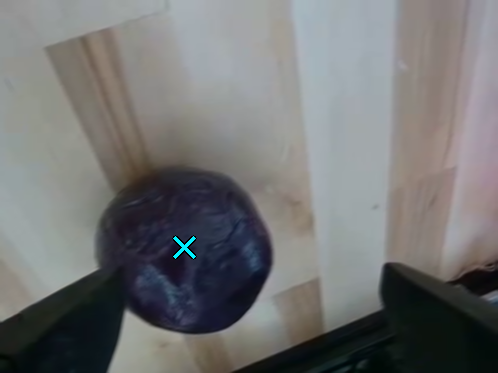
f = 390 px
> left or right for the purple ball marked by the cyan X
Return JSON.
{"value": "left"}
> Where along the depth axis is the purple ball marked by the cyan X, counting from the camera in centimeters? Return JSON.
{"value_cm": 12.6}
